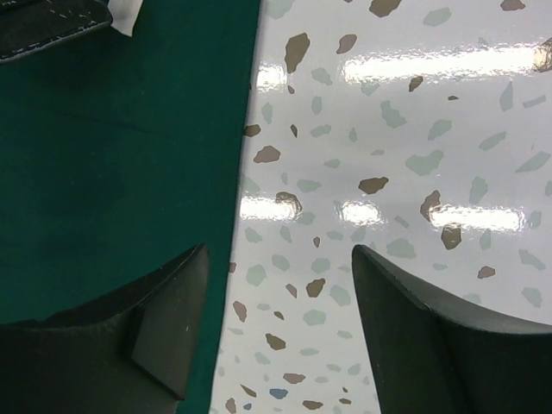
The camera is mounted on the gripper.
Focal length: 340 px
After going 6.6 cm forward, am I still short of the green cloth near x=122, y=128?
yes

does the gripper need to shift left to line up with the green cloth near x=122, y=128
yes

